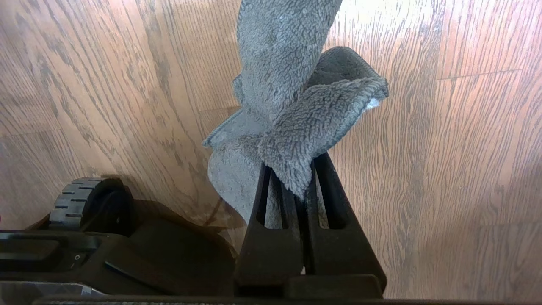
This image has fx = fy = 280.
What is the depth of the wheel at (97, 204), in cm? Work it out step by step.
Physical span ≈ 12.5 cm
Opposite edges: (55, 201), (131, 207)
Apparent span = sqrt((131 - 55)^2 + (207 - 201)^2) = 76 px
Distance = focal length * physical span / apparent span = 280 * 12.5 / 76 = 46.1 cm
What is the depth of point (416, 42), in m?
0.39
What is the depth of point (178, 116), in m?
0.46
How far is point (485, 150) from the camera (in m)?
0.48
